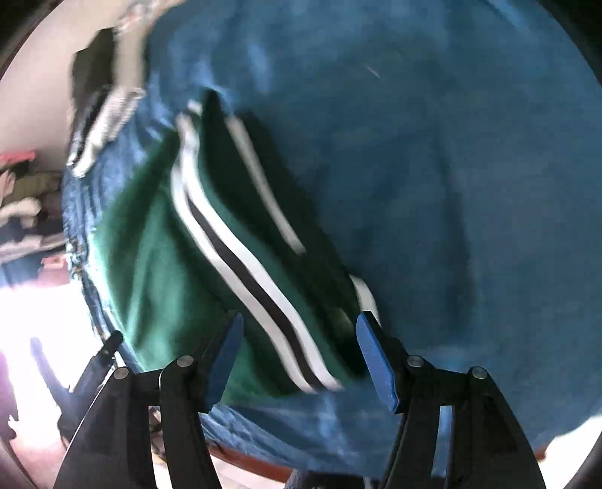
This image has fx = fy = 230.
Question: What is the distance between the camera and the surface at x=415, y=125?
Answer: 15.9 cm

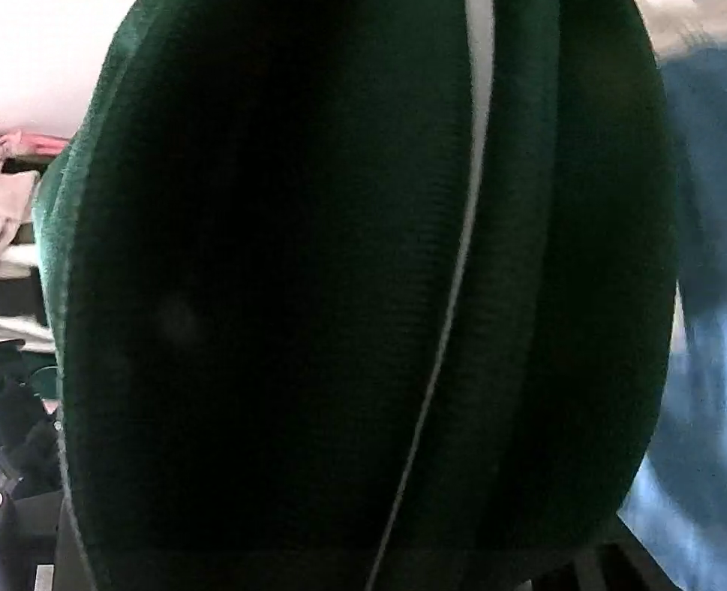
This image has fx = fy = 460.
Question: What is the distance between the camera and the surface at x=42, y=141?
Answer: 118.4 cm

